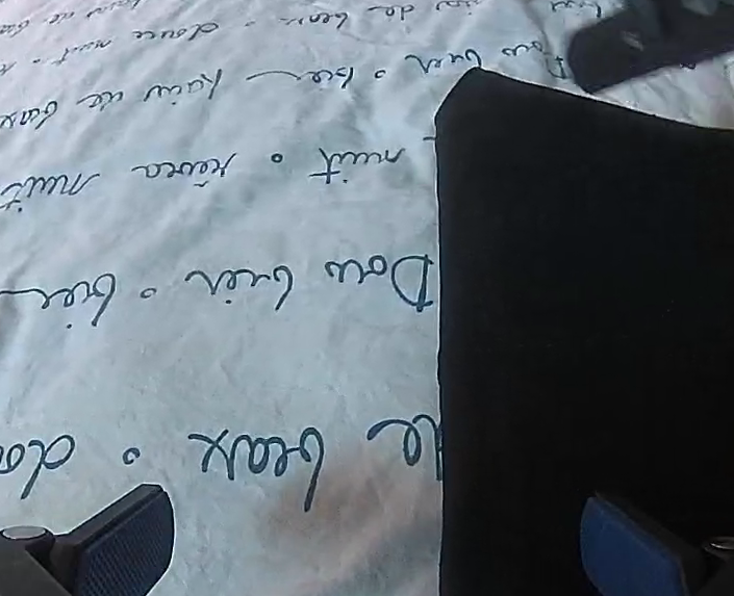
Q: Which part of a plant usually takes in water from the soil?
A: The roots
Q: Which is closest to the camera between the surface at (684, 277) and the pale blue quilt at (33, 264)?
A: surface at (684, 277)
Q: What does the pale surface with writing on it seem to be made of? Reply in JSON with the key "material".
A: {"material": "fabric"}
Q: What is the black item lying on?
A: It is lying on a pale, slightly creased sheet or cover with cursive writing all over it.
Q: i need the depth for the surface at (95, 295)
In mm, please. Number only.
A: 246
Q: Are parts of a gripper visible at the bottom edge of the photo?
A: Yes, parts of a gripper can be seen at the bottom edge.
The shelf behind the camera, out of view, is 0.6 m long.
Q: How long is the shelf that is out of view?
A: The shelf is 0.6 m long.
